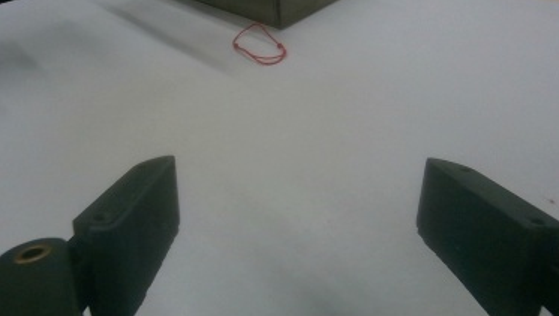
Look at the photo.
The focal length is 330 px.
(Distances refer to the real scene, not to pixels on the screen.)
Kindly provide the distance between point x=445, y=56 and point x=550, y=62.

It's about 7.8 cm.

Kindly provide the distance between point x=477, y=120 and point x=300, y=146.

It's about 12.3 cm.

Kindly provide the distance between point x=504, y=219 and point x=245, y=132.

It's about 17.7 cm.

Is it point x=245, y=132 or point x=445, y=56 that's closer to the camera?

That would be point x=245, y=132.

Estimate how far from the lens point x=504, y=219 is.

It's about 7.0 cm away.

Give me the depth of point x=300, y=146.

Its depth is about 21.7 cm.

